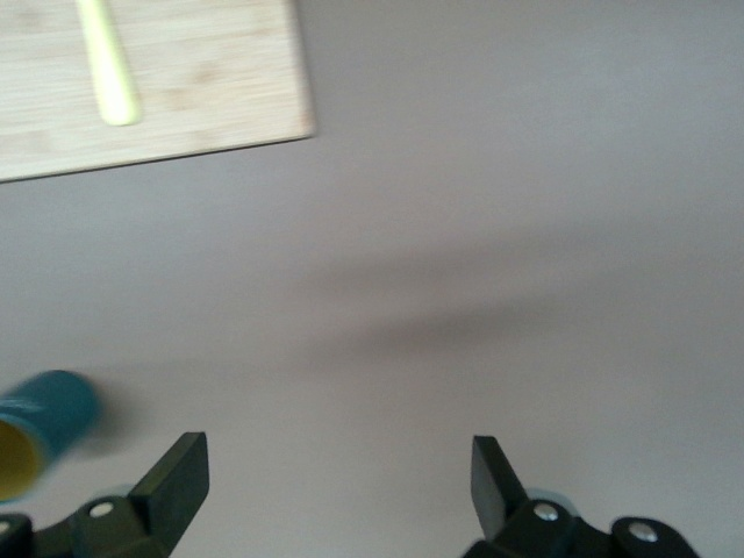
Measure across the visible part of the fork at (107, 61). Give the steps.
True size ≈ 3.1 cm
Opposite edges: (89, 66), (124, 57)
Apparent size = √((124 − 89)² + (66 − 57)²) = 36 px
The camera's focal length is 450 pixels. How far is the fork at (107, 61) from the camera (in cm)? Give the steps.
Distance from the camera = focal length × true size ÷ apparent size = 450 × 3.1 ÷ 36 = 38.8 cm
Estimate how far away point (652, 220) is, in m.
0.48
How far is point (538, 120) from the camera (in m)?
0.45
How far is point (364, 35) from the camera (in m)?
0.42
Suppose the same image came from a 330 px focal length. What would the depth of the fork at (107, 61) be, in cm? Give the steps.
Distance from the camera = focal length × true size ÷ apparent size = 330 × 3.1 ÷ 36 = 28.4 cm
